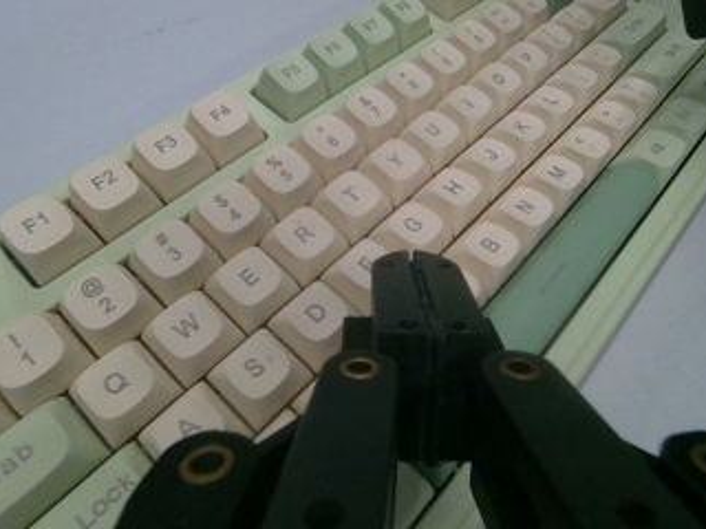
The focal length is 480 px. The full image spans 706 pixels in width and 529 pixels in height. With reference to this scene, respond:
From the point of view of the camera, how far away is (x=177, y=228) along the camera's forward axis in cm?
12.1

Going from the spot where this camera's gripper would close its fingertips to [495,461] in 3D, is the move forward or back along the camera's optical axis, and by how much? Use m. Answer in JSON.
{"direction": "back", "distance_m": 0.048}

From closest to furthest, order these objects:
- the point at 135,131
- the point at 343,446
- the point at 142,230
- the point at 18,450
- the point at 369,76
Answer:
the point at 343,446 < the point at 18,450 < the point at 142,230 < the point at 369,76 < the point at 135,131

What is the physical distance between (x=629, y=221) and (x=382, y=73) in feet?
0.31

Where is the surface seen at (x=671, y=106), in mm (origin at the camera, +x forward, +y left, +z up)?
(168, -114, 56)

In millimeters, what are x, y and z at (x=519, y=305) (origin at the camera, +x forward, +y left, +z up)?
(121, -42, -10)

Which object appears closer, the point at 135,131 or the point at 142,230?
the point at 142,230

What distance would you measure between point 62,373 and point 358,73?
12.6 centimetres

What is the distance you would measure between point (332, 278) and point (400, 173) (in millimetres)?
41

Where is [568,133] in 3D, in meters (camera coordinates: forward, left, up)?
(0.158, -0.072, 0.044)

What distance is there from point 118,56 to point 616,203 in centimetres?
21.0

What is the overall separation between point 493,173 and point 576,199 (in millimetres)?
30

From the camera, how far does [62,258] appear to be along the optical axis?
11.8cm

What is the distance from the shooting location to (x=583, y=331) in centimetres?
12.3

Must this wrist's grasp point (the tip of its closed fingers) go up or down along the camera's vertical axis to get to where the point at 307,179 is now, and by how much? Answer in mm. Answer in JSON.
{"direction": "up", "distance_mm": 31}

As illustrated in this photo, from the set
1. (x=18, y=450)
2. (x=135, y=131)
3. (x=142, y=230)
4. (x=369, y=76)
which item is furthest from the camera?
(x=135, y=131)

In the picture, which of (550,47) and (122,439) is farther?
(550,47)

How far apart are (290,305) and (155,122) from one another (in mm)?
117

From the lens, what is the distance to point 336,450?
2.08 inches

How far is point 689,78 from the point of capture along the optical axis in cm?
17.9

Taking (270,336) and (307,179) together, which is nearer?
(270,336)

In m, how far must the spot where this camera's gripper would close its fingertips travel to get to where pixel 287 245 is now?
0.03

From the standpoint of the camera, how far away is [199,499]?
0.05m

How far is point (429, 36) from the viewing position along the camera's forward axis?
182 mm

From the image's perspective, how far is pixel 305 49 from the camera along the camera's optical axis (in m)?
0.16

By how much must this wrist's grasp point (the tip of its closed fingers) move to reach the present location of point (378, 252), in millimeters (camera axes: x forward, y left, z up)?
(12, 5, 11)

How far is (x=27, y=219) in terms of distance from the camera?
116 mm
